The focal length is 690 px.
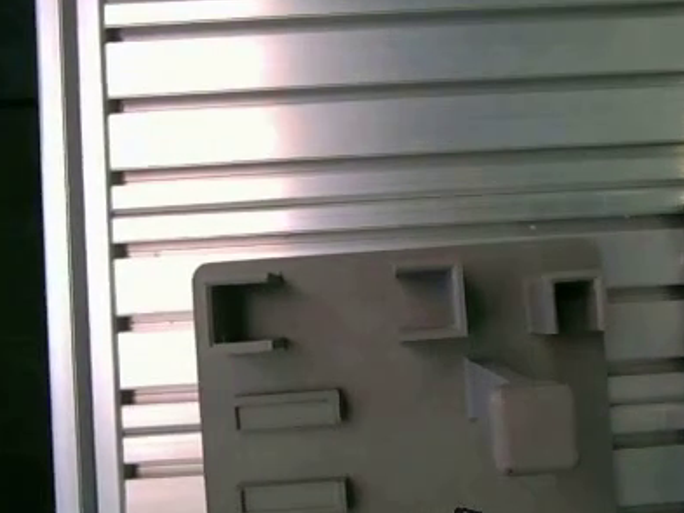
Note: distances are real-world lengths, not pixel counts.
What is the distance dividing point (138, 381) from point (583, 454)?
0.799 ft

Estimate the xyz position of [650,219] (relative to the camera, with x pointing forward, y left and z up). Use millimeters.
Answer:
(370, -170, 20)

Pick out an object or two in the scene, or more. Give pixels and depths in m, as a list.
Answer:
- gray holder tray (364,348): 0.365 m

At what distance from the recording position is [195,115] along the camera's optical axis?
1.278 feet

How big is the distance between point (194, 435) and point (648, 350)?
0.25 m

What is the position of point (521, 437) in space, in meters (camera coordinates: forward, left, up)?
(0.223, -0.060, -0.060)

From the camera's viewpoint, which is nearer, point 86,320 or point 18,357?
point 86,320

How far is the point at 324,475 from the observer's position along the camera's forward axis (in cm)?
36.0

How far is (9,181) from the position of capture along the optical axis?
1247mm

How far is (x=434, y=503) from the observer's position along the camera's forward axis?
1.168 feet

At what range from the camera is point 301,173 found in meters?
0.38

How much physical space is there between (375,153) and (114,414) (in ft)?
0.66

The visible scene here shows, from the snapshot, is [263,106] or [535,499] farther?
[263,106]

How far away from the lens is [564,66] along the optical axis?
1.236ft

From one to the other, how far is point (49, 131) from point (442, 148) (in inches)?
8.49

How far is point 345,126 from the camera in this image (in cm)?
38.3

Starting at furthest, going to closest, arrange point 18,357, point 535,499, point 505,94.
point 18,357
point 505,94
point 535,499

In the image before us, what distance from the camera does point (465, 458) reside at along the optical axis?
35.8cm
